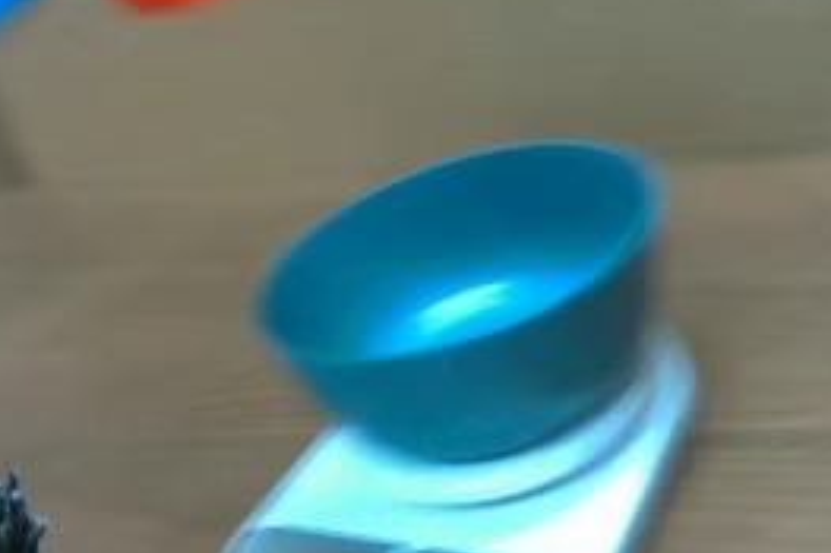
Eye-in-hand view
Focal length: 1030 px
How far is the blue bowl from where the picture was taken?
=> About 480 mm.
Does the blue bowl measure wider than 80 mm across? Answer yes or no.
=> yes
